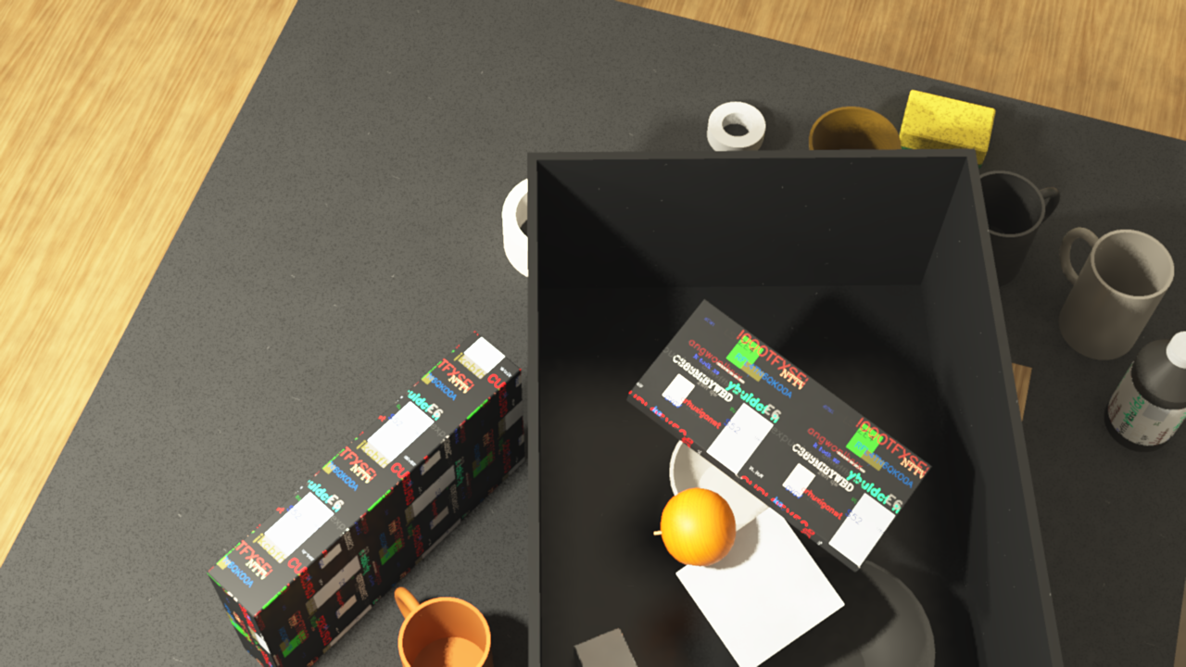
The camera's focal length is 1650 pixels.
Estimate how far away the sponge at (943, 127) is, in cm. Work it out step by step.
True size ≈ 9.1 cm
Edge pixels: (903, 117), (989, 139)
Size in pixels = √((989 − 903)² + (139 − 117)²) = 89 px
Depth = focal length × true size ÷ size in pixels = 1650 × 9.1 ÷ 89 = 168.7 cm
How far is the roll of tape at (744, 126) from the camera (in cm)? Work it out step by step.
True size ≈ 5.9 cm
Edge pixels: (708, 126), (764, 126)
Size in pixels = 764 − 708 = 56 px
Depth = focal length × true size ÷ size in pixels = 1650 × 5.9 ÷ 56 = 173.8 cm
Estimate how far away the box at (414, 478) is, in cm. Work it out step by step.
True size ≈ 31.9 cm
Edge pixels: (239, 636), (521, 382)
Size in pixels = √((521 − 239)² + (636 − 382)²) = 380 px
Depth = focal length × true size ÷ size in pixels = 1650 × 31.9 ÷ 380 = 138.5 cm
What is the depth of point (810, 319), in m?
1.64
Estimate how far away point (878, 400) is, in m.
1.59
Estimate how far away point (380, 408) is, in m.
1.58
